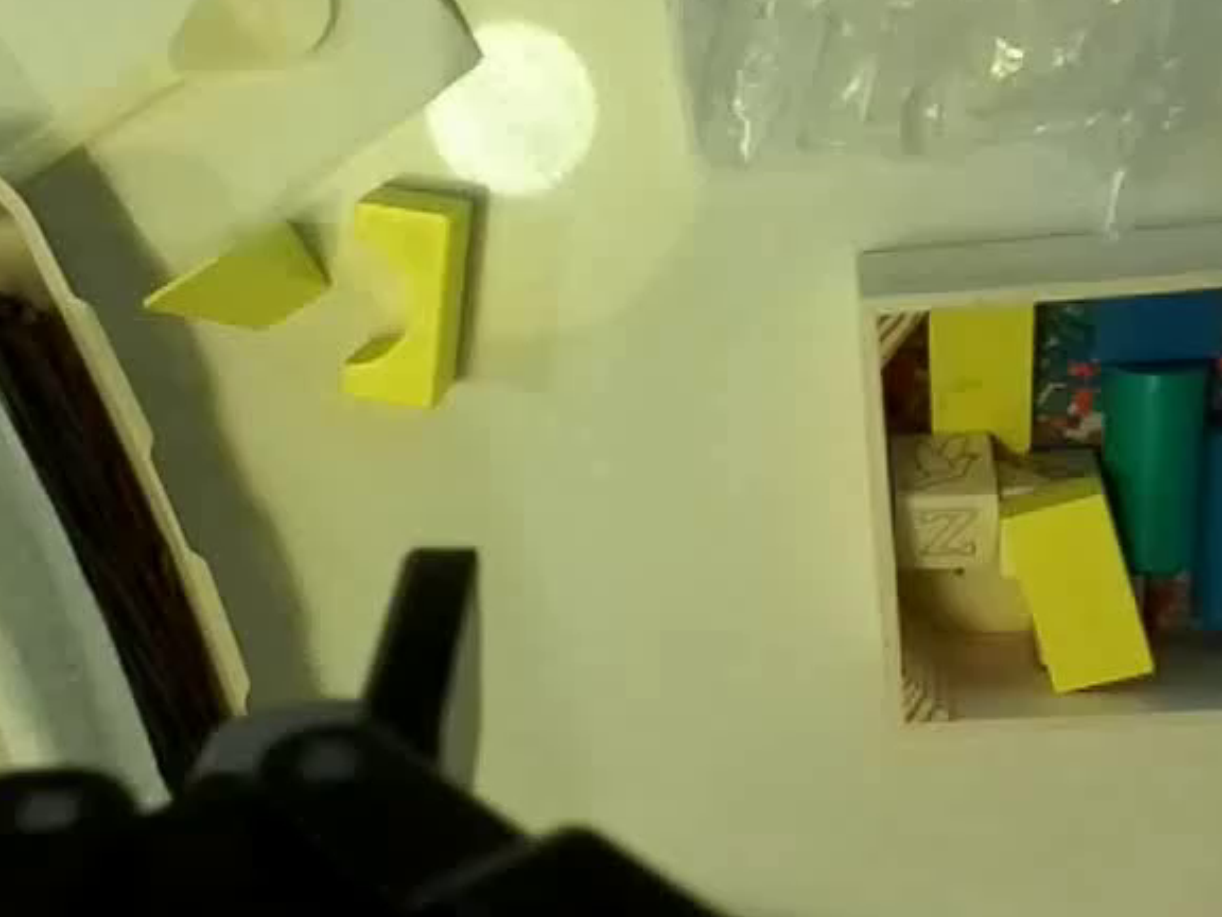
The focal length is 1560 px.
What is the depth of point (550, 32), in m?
0.46
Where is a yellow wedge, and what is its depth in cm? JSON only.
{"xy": [247, 281], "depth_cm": 46.9}
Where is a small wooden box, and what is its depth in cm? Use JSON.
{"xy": [1121, 264], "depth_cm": 42.5}
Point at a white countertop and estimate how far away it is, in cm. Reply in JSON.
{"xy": [643, 529], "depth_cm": 50.8}
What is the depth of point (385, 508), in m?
0.52
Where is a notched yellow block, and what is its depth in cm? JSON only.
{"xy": [425, 296], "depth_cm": 46.3}
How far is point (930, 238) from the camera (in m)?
0.47
